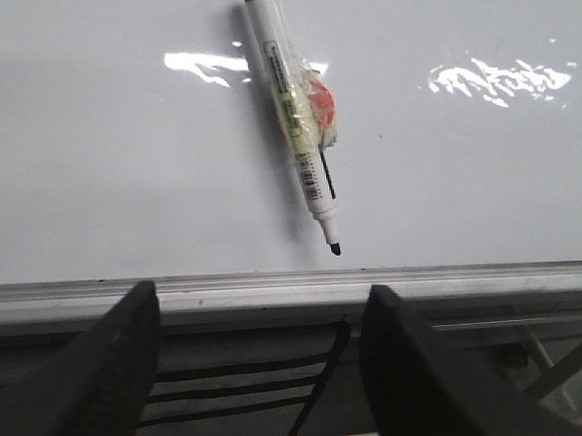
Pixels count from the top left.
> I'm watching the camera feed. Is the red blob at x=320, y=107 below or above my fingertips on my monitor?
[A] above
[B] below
A
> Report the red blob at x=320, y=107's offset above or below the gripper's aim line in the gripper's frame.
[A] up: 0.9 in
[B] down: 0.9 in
A
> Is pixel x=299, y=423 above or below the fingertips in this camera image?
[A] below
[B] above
A
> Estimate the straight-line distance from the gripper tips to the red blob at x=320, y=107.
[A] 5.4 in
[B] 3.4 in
A
